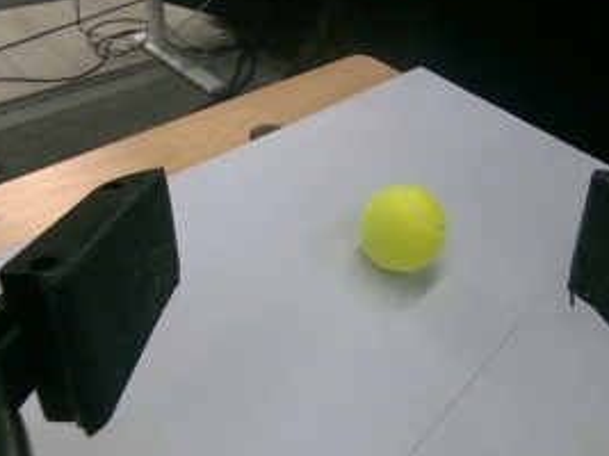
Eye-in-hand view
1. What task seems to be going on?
Picking up a tennis ball, it seems.
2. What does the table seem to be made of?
It seems to be made of light-coloured wood or a wood-look laminate.
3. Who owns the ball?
Can't tell from the photo.
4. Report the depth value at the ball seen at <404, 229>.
The ball seen at <404, 229> sits about 1.1 ft away.
